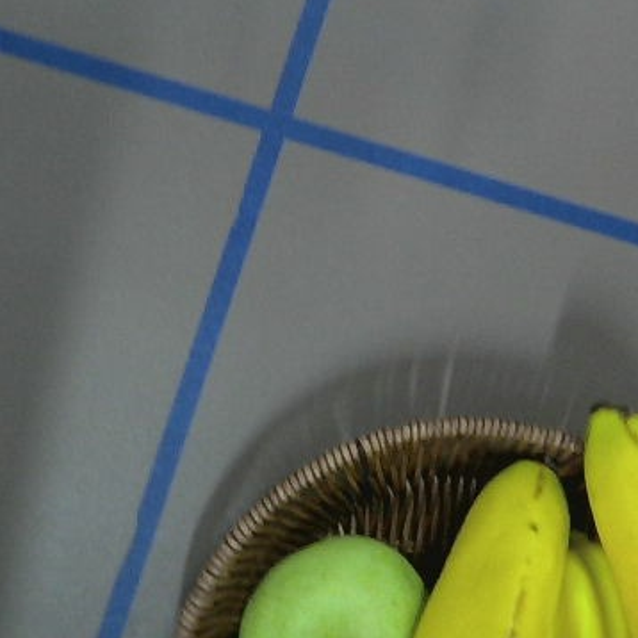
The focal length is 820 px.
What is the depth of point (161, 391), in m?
0.351
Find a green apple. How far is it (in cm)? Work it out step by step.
Position in the image: (334, 597)
Opposite edges: (257, 587), (423, 587)
Size in pixels = 423 - 257 = 166 px
Real size ≈ 6.4 cm
Distance = focal length × real size / size in pixels = 820 × 6.4 / 166 = 31.6 cm
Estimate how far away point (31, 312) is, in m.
0.344
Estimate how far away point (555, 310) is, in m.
0.366
